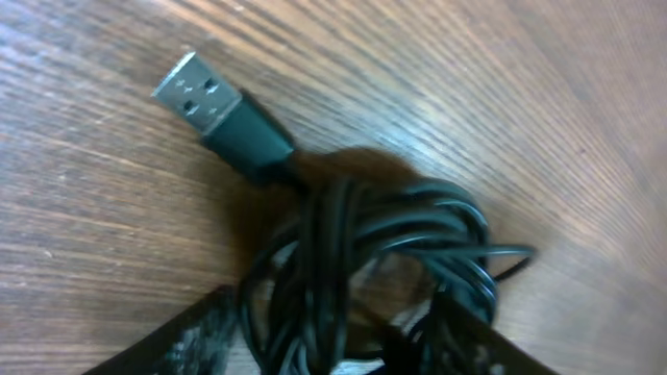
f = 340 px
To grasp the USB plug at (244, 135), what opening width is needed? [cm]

It's about 1.5 cm across.

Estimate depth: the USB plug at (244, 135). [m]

Looks like 0.079 m.

